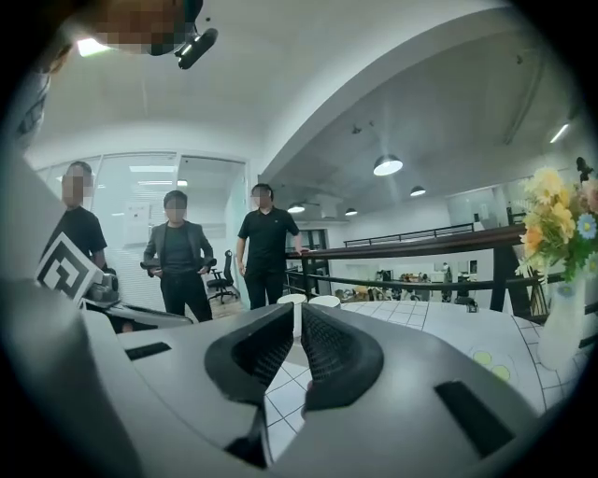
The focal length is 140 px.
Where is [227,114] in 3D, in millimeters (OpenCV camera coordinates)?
(-1106, -1881, 1621)

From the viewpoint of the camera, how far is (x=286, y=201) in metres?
4.899

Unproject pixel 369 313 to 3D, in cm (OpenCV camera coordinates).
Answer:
(26.2, 28.8, 46.0)

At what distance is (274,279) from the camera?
55.41 inches

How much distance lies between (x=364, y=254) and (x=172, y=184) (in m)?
2.030

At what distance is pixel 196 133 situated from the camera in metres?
1.397

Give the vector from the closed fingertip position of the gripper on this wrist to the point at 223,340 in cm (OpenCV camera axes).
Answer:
(-3.3, 0.2, -4.7)

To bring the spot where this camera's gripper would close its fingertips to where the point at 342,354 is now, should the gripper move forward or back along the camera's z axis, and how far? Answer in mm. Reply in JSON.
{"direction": "back", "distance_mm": 42}

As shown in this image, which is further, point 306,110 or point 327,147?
point 327,147

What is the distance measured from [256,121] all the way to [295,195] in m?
3.096

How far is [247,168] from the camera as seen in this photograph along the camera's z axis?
1790mm

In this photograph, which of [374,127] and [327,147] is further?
[327,147]

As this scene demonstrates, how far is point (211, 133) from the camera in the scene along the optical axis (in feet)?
4.956

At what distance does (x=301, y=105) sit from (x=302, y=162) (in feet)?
7.684

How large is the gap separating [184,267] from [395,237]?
605.4 cm

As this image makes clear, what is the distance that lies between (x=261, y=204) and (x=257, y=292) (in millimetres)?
895

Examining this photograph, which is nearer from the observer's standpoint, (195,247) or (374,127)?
(195,247)

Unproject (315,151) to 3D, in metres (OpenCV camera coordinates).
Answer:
(0.367, -1.980, 2.991)

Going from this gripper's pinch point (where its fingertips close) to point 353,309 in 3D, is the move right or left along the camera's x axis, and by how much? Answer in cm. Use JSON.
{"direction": "right", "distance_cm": 22.4}

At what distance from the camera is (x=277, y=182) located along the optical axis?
4233 mm

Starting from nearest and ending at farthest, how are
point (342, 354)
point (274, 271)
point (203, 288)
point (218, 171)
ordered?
1. point (342, 354)
2. point (203, 288)
3. point (274, 271)
4. point (218, 171)

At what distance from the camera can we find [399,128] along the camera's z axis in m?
2.155

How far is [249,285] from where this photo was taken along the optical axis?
1359mm

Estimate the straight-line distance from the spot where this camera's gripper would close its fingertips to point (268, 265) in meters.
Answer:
1.330

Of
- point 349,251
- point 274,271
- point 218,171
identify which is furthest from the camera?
point 218,171

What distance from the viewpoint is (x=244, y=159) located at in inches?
69.40

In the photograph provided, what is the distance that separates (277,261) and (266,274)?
0.172m
